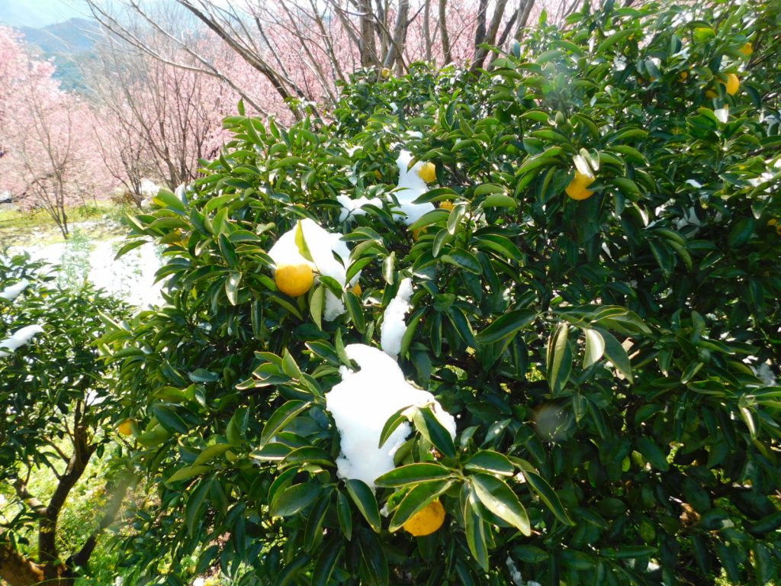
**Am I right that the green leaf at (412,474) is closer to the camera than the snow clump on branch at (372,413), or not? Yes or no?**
yes

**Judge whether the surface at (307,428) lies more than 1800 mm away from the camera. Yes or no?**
no

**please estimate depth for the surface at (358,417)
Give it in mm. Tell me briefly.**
1004 mm or so.

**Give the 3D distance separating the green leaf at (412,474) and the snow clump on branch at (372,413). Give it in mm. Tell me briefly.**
194 mm or so.

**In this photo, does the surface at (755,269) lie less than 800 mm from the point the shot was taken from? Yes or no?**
no

